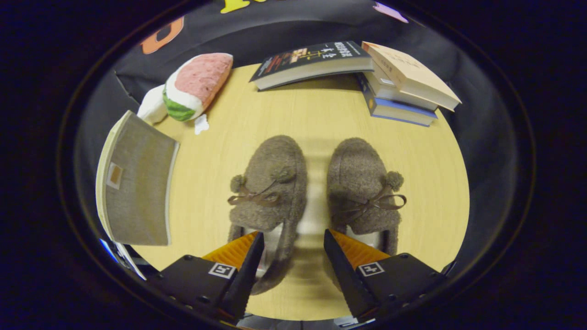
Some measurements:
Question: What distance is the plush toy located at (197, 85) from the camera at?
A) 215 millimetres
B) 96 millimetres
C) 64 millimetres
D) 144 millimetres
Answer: A

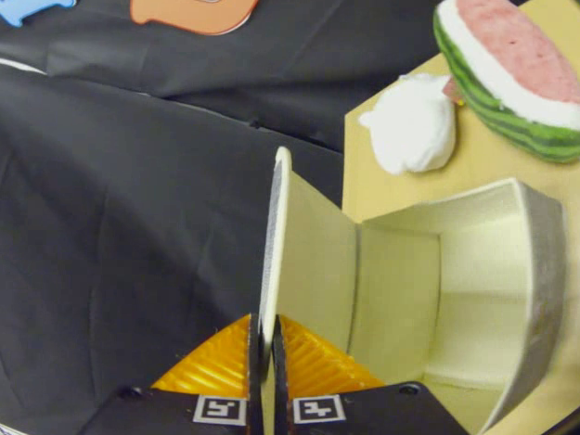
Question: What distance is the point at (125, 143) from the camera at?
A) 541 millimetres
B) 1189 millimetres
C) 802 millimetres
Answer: C

